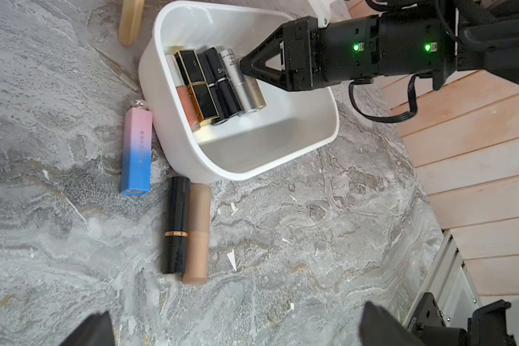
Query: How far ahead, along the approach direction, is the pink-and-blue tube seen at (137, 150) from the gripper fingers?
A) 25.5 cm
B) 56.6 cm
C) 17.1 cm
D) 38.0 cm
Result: C
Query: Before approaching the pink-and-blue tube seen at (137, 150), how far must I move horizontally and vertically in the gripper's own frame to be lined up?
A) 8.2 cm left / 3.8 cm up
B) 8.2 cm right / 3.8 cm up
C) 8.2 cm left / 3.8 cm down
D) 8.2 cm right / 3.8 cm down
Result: C
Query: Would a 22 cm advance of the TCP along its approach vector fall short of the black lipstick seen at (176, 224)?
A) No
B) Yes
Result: A
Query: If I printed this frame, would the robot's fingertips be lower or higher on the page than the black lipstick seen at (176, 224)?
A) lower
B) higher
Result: A
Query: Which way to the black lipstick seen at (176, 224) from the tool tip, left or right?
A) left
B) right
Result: A
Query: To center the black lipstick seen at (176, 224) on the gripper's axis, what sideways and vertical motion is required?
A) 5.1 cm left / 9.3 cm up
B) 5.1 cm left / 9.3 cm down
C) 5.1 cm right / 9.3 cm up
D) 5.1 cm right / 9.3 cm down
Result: B
